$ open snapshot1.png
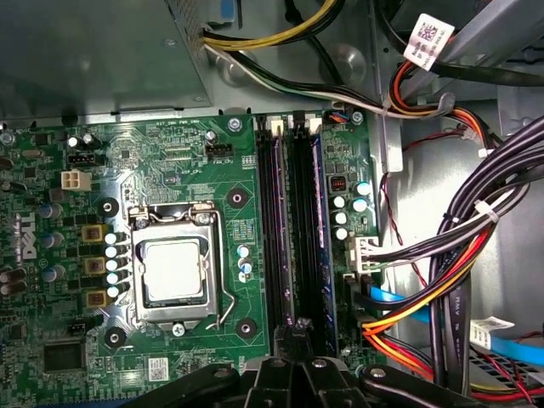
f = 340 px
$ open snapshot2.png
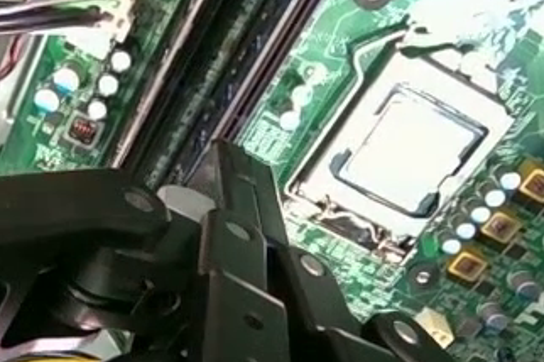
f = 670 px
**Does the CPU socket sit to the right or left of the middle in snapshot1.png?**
Left

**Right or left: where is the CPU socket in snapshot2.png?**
Right

